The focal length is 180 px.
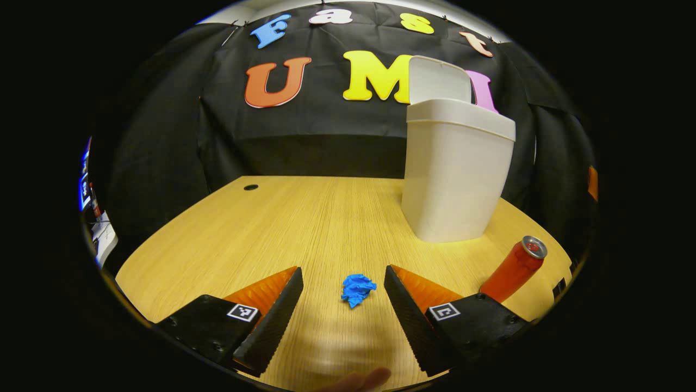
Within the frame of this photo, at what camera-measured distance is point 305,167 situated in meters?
0.64

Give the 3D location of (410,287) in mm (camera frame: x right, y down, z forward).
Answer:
(48, 72, 104)

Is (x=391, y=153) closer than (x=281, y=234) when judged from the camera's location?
No

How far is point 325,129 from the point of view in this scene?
1.888 ft

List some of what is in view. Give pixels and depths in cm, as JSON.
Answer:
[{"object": "wooden desk", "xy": [283, 228], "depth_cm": 30.7}, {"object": "blue crumpled paper", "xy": [357, 289], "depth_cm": 17.3}]

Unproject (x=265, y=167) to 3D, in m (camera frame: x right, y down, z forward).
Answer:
(-0.322, -0.144, 0.640)

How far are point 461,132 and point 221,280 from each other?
1.314 feet

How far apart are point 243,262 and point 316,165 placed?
1.602 ft

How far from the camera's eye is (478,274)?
7.12 inches

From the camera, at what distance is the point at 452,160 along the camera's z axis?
0.20 meters

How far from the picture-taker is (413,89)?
0.991ft

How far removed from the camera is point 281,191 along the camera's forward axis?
0.48 metres

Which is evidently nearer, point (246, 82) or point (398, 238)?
point (398, 238)

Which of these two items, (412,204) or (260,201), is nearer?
(412,204)

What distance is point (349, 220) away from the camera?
13.47 inches

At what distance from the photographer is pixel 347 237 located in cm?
29.0

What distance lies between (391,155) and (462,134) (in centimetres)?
42.8

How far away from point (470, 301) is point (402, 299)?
4.8 cm
